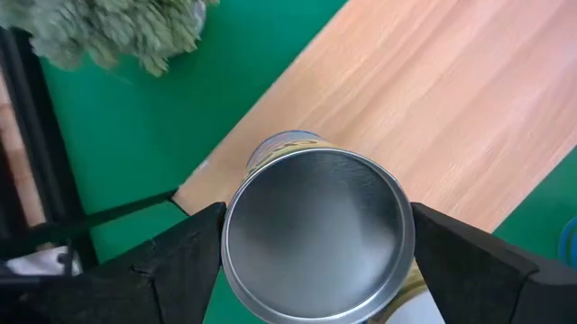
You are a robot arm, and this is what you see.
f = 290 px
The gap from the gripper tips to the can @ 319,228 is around 0.6 centimeters.
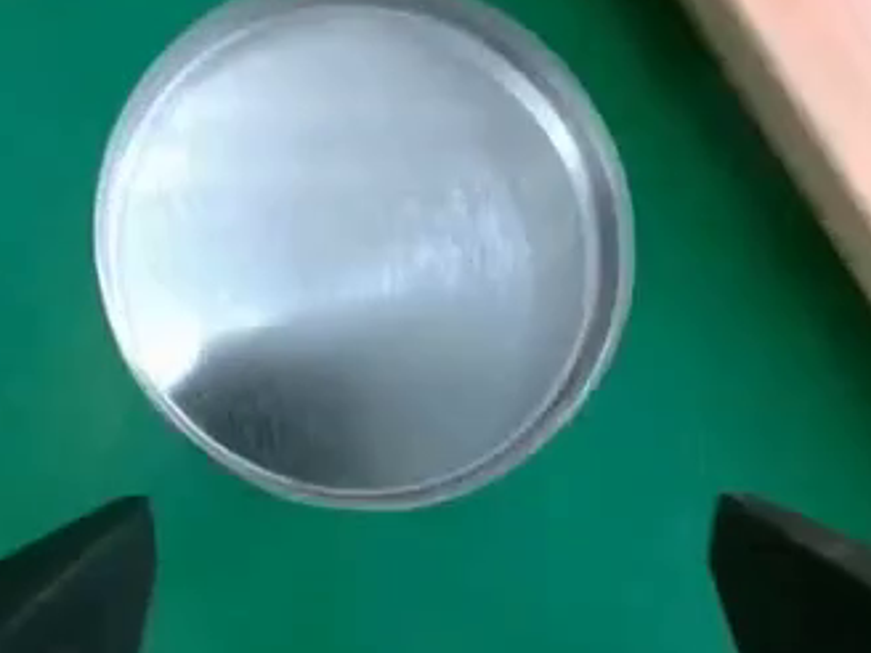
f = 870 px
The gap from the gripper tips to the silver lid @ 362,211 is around 4.4 centimeters.
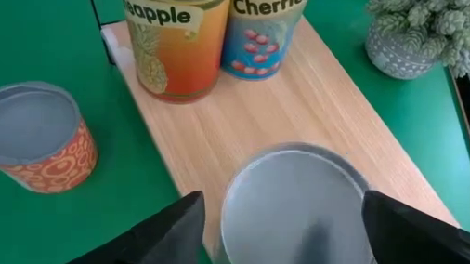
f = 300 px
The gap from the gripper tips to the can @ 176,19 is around 12.8 centimeters.
